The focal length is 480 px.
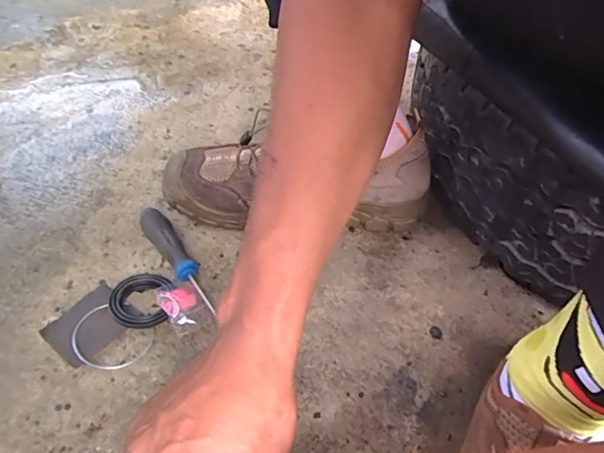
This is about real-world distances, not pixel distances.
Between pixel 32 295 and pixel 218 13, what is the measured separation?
2.119 ft

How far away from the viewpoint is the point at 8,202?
0.53 meters

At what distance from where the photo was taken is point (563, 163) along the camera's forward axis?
36.1cm

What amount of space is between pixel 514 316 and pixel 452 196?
13.0cm

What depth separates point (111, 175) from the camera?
0.57 m

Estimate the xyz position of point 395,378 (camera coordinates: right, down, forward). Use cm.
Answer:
(7.9, 12.9, 40.1)

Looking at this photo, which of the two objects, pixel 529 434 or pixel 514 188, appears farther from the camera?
pixel 514 188

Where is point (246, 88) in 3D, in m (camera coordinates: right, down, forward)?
(-0.083, -0.208, 0.714)

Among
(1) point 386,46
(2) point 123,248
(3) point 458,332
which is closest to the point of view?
(1) point 386,46

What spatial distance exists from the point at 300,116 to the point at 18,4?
2.771 ft

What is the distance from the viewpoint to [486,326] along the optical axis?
442 millimetres

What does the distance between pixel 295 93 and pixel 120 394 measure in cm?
27.5

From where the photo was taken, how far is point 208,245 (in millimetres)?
497

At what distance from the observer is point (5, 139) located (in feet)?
1.99

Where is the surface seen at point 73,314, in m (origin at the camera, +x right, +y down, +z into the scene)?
(-0.206, 0.080, 0.429)

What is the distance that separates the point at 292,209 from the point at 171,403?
12.9 centimetres

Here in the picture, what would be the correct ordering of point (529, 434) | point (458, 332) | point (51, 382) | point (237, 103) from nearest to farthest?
point (529, 434) < point (51, 382) < point (458, 332) < point (237, 103)

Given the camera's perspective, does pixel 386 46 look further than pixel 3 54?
No

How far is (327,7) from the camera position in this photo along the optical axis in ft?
0.94

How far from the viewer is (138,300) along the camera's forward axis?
0.45 m

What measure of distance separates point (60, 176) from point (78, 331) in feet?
0.75

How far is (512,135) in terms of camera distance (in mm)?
392

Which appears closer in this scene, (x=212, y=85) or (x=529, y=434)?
(x=529, y=434)
